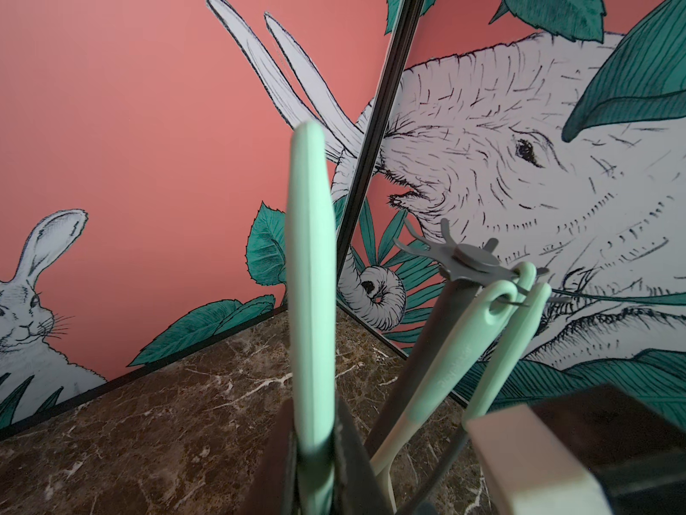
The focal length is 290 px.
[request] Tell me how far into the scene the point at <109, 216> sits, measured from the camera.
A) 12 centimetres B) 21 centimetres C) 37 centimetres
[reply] C
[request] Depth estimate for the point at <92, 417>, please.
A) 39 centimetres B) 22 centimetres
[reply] A
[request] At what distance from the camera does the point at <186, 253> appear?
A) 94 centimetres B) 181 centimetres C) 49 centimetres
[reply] C
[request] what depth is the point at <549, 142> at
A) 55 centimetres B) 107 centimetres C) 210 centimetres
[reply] A
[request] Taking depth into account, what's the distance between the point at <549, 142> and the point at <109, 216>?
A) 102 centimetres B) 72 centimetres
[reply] B
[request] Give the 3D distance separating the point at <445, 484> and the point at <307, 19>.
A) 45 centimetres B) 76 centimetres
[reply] B
